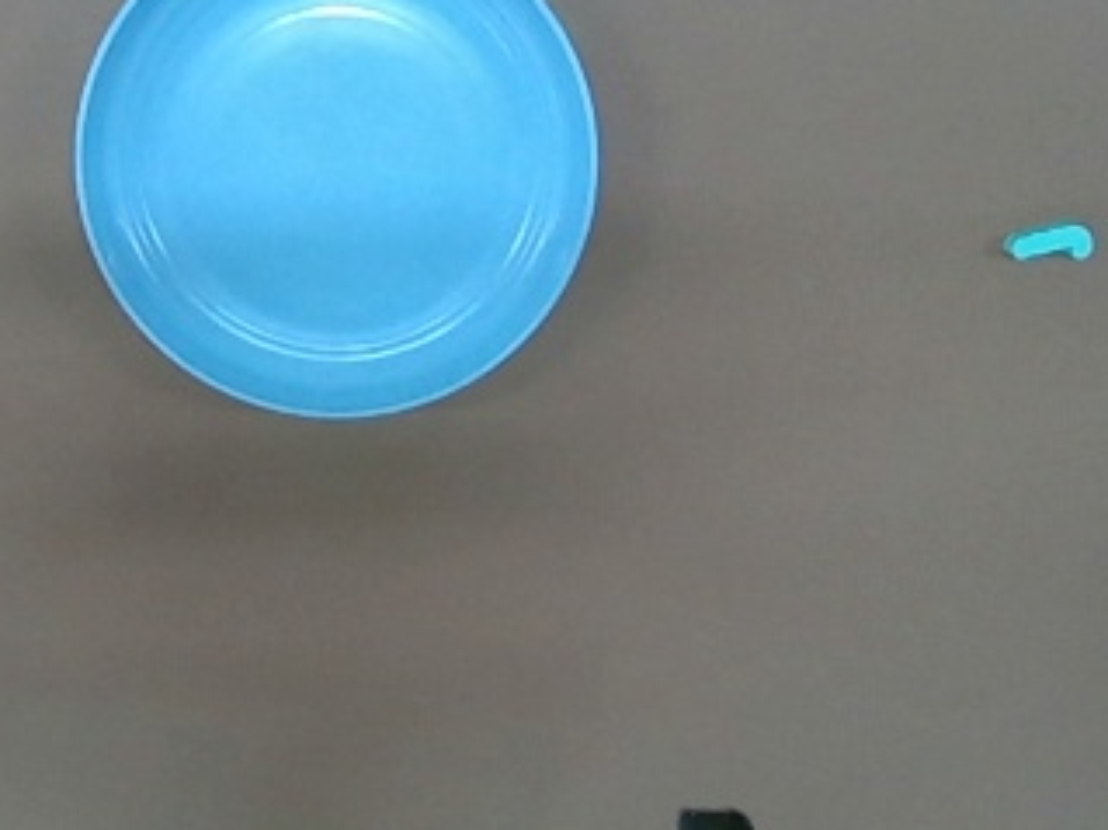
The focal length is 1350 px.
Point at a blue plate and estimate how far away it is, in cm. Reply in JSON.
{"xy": [338, 123], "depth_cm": 52.5}
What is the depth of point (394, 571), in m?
0.583
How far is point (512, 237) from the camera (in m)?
0.534
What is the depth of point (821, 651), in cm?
59.8
